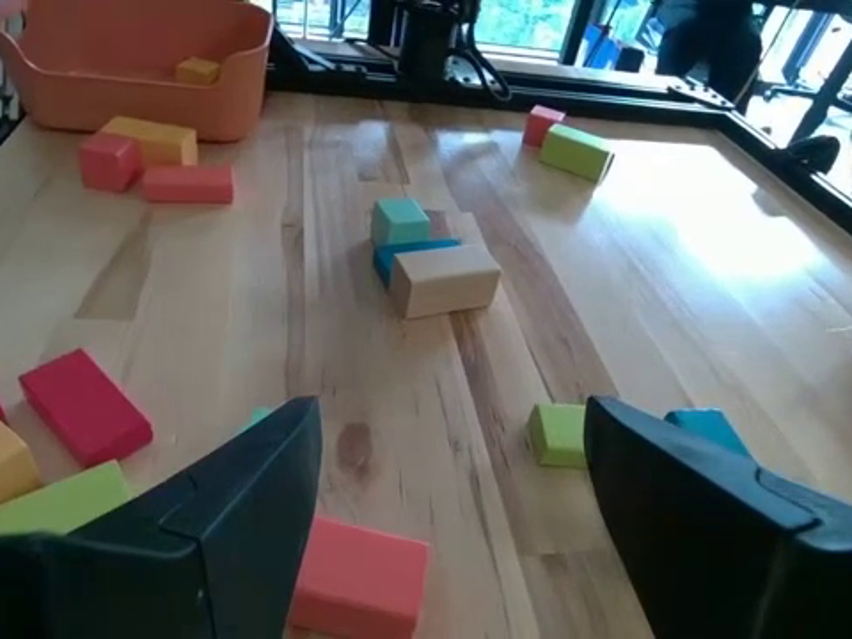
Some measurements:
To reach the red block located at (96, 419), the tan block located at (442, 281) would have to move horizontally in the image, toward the left.
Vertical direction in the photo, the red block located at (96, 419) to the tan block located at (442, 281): up.
